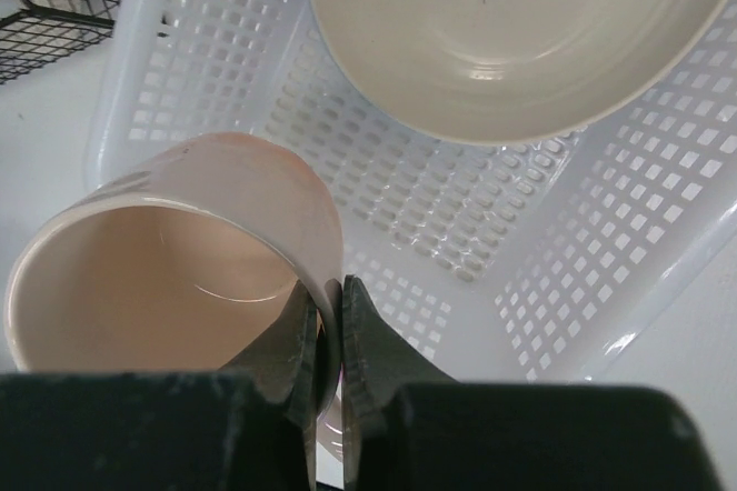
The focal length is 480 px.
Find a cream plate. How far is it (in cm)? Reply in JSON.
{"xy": [521, 47], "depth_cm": 25.8}
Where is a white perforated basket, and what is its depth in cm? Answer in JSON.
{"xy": [643, 236], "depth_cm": 19.8}
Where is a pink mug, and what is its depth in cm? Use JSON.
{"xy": [187, 258], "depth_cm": 18.0}
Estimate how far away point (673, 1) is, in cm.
21.8
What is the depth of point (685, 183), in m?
0.189
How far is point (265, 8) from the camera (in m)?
0.280
